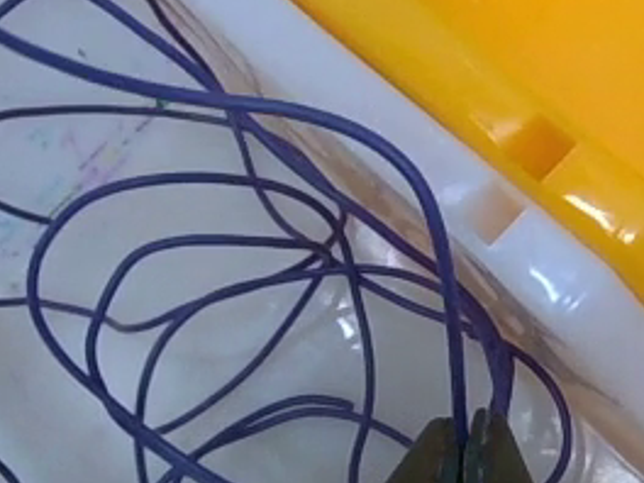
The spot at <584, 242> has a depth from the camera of 11 cm.
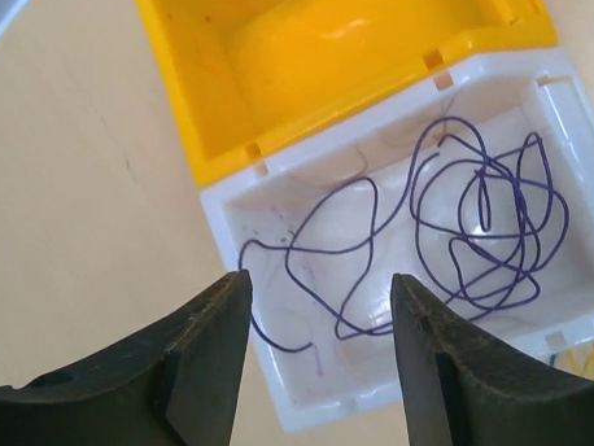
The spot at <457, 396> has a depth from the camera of 7 cm.
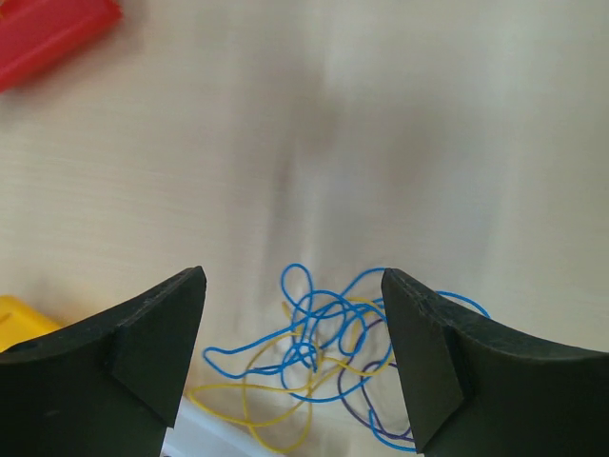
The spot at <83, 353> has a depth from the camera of 7 cm.
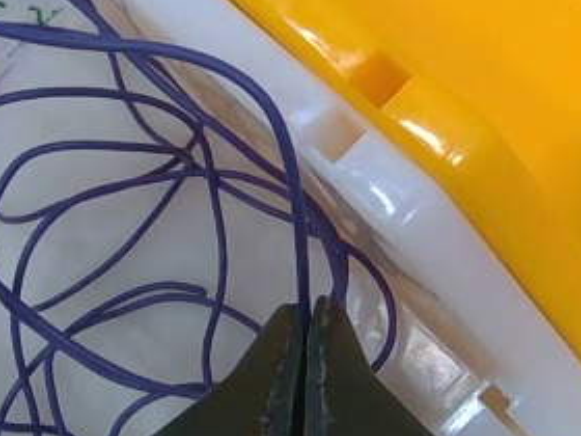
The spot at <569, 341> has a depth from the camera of 13 cm.
